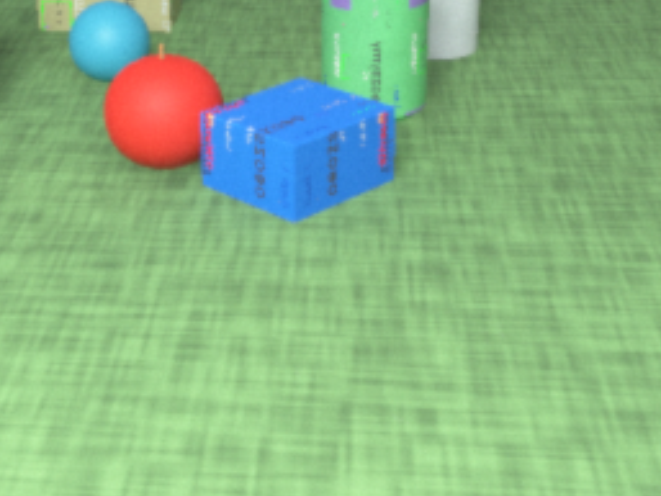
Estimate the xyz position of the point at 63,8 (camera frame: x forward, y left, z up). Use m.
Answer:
(1.190, 0.232, 0.209)

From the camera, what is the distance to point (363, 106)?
2.915ft

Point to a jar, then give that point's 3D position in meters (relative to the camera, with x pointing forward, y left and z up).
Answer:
(376, 11), at (0.958, -0.032, 0.162)

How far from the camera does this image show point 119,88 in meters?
0.889

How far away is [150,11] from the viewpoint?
1.187 metres

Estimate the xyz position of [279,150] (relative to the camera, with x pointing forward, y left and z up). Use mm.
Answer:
(839, 31, 59)

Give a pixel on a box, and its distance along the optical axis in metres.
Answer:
(297,147), 0.831 metres

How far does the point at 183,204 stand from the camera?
87.5 centimetres

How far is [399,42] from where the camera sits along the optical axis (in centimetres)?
97.2

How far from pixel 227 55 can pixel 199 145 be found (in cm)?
25.8

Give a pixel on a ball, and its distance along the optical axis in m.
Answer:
(109,39), 1.037 m

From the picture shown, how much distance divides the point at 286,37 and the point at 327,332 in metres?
0.500

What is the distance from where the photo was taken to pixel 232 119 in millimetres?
867

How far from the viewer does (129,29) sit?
104.4cm

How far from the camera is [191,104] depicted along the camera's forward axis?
0.883m
